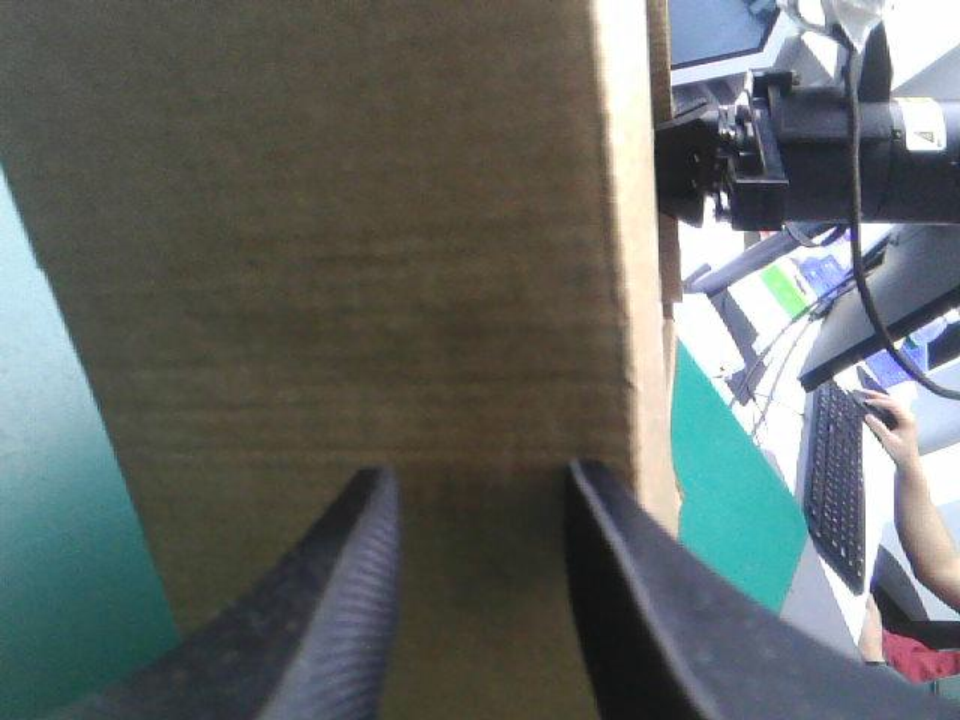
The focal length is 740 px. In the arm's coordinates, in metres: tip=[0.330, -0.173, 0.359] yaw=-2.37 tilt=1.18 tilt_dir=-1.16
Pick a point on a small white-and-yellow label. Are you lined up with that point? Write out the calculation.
Small white-and-yellow label: at (924, 128)
Where the gripper would land, going straight down: (484, 517)
Offset right in the picture ≈ 0.225 m
Offset up in the picture ≈ 0.232 m
Picture right, in the arm's axes = (cos(yaw), sin(yaw)) = (cos(-2.37), sin(-2.37)) = (-0.717, -0.697)
Picture up, in the arm's axes = (-sin(yaw), cos(yaw)) = (0.697, -0.717)
Move = offset right × picture right + offset up × picture up = 0.225 × (-0.717, -0.697) + 0.232 × (0.697, -0.717) = (0.000, -0.323) m
Goal = tip + move = (0.330, -0.173) + (0.000, -0.323) = (0.330, -0.496) m
Length of the move = √(0.000² + (-0.323)²) = 0.323 m
Lined up (within 0.02 m)? 0.323 ≥ 0.02, so no
